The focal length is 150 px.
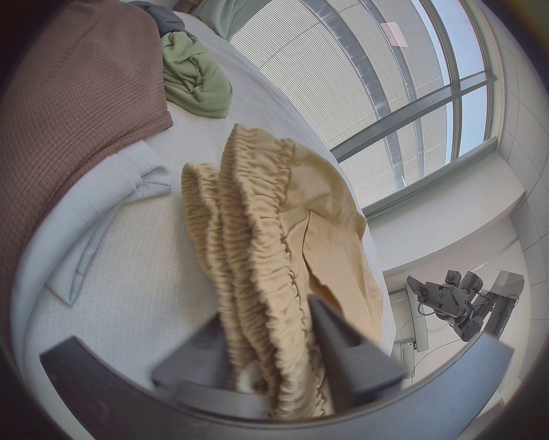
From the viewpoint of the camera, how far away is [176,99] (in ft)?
0.315

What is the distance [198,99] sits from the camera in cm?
10.5

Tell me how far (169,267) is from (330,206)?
13.4 cm

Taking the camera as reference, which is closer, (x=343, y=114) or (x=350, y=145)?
(x=343, y=114)

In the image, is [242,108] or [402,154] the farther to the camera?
[402,154]

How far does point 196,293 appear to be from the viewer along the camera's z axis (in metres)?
0.068

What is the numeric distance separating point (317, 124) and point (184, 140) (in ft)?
4.449

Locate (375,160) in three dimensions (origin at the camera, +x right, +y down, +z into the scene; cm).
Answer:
(104.3, -61.9, 128.9)

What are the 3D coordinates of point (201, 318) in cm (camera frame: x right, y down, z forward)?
(-3.8, 5.1, 6.4)

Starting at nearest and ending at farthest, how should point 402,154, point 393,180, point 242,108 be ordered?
point 242,108 → point 402,154 → point 393,180

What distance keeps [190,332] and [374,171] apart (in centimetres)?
185.8

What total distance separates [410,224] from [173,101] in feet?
7.468

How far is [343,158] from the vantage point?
1278 mm

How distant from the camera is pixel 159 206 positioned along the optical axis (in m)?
0.069

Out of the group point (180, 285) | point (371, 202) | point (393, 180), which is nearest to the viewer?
point (180, 285)

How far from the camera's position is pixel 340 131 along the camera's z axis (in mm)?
1172

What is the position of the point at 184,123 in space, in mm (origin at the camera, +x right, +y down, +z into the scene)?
(-77, -83, 101)

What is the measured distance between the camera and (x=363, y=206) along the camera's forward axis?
181.6cm

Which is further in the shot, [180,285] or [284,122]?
[284,122]

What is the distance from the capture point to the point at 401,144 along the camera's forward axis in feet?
3.607

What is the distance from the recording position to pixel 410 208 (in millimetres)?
1499

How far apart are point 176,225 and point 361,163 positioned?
1683 millimetres

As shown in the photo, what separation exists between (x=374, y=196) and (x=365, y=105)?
1.117 metres
